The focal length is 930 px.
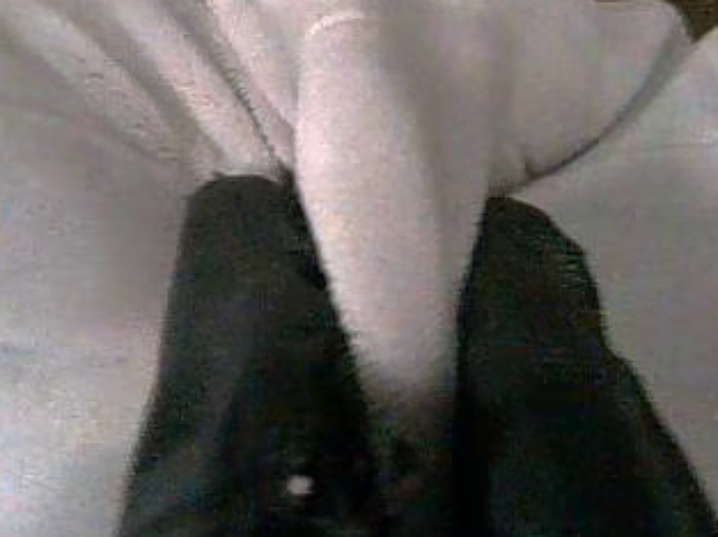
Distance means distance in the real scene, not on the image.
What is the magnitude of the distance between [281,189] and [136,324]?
1.9 cm

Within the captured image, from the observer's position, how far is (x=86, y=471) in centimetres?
8.2

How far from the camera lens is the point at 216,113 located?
0.301 ft

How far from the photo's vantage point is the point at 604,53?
0.122m

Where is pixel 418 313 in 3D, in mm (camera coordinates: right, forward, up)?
(4, 66, -3)

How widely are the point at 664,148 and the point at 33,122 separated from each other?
8.3 cm

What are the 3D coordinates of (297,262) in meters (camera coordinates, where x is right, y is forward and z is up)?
(-0.005, 0.067, 0.000)

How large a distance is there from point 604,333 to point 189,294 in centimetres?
2.9

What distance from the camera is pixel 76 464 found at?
8.2 cm

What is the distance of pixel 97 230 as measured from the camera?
0.275ft

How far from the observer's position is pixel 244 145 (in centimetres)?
8.8

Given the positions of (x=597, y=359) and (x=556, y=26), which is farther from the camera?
(x=556, y=26)

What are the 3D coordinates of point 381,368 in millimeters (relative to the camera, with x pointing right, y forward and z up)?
(1, 65, -7)

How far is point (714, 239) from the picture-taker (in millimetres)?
120

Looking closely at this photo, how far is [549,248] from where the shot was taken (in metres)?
0.072

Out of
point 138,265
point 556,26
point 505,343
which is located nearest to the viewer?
point 505,343

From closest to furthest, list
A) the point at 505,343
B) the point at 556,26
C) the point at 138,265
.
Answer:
1. the point at 505,343
2. the point at 138,265
3. the point at 556,26

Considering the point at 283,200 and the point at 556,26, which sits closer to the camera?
the point at 283,200

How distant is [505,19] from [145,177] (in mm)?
46

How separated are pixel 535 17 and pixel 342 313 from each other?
0.202ft

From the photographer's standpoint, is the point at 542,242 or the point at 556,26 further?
the point at 556,26

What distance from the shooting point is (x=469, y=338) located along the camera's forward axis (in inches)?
2.58

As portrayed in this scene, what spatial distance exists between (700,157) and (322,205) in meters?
0.076
